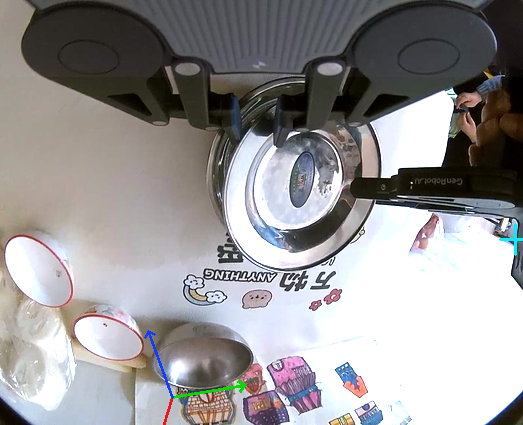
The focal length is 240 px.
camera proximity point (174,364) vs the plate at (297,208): plate at (297,208)
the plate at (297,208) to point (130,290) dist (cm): 20.8
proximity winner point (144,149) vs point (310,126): point (310,126)
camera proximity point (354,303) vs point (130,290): point (130,290)
